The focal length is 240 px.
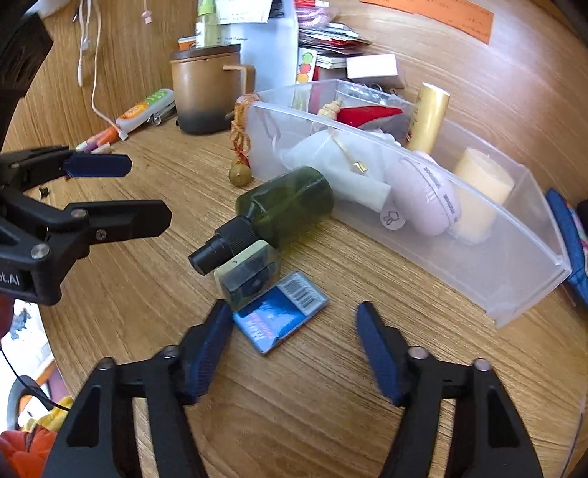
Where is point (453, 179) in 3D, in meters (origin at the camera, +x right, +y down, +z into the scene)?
(0.082, -0.032, 0.100)

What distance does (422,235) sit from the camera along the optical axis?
13.8 centimetres

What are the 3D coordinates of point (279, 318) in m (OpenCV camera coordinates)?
(-0.007, 0.041, 0.118)

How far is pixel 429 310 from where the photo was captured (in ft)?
0.438

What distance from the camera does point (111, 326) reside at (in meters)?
0.107

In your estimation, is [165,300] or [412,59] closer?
[165,300]

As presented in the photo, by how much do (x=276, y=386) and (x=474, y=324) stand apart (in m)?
0.142

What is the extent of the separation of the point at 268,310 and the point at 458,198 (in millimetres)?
120

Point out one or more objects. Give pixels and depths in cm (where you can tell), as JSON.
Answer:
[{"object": "bin", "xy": [500, 275]}, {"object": "flat blue packet", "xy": [281, 312], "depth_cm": 12.0}, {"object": "small clear-lidded box", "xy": [249, 275]}]

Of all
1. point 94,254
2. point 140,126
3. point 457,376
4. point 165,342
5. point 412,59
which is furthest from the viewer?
point 140,126

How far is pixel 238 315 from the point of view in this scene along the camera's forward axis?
11.7 centimetres

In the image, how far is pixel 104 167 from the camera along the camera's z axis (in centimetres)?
13.0

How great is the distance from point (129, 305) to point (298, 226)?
0.119 metres

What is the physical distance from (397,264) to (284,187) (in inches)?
3.74

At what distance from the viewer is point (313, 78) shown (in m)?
0.267

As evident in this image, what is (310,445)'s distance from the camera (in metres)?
0.080

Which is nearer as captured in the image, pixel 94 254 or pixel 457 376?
pixel 457 376

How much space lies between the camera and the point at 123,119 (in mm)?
257
